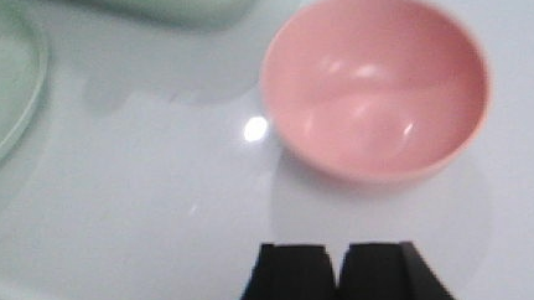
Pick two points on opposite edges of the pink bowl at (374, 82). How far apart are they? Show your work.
Physical size ≈ 13.2 cm
Edge pixels: (262, 86), (487, 86)
Size in the image = 487 − 262 = 225 px
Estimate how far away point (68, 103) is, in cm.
40.8
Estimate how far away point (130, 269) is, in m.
0.348
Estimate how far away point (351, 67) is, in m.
0.407
